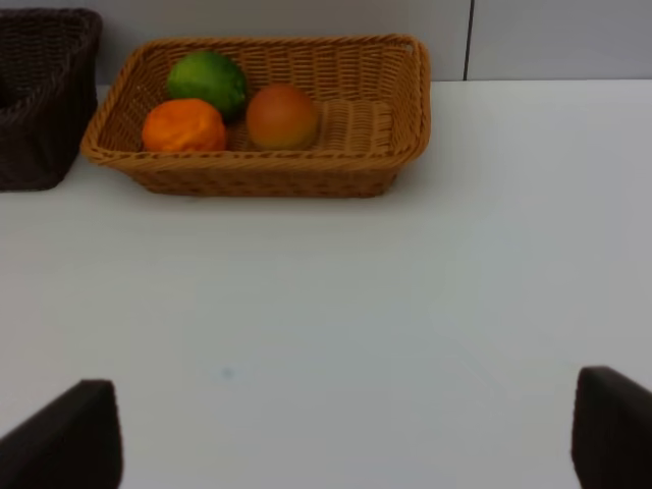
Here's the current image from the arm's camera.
What distance lies between the orange-tan basket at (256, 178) and the tips of the gripper?
A) 77.9cm
B) 42.4cm
Answer: B
